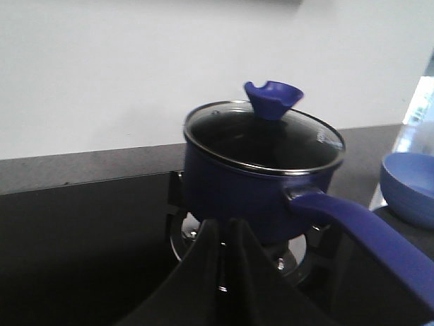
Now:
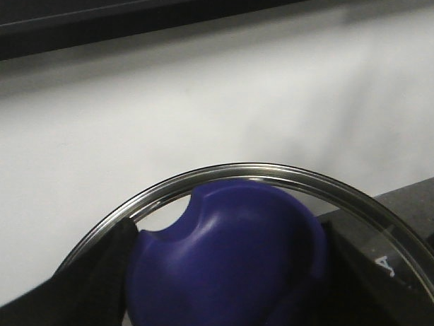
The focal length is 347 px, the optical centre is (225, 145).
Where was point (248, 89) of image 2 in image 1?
[120, 14]
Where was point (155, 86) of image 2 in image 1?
out of view
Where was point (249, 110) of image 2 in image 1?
[120, 32]
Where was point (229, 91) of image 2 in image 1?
[105, 11]
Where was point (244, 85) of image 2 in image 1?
[117, 10]
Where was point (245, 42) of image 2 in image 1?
out of view
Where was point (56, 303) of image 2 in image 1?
on the gripper
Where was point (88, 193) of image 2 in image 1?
out of view
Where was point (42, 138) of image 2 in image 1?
out of view
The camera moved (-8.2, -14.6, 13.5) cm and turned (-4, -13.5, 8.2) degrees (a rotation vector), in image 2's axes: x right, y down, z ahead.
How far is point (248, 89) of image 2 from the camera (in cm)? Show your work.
Same point in image 1: (120, 14)
Lens distortion: small
Without the rotation = (120, 14) rotated by (4, 13.5, -8.2) degrees = (184, 3)
Shift in y = 3 - 89 = -86 px
Pixels from centre = 3 - 145 = -142 px
Depth = (focal length * move down - pixels from centre * move ahead) / shift = (347 * (-14.6) - (-142) * 13.5) / (-86) = (-5066.2 - (-1917)) / (-86) = -3149.2 / (-86) = 36.6 cm
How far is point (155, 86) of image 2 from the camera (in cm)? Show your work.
Same point in image 1: out of view, so can't triangulate
Depth ~ 33.8 cm
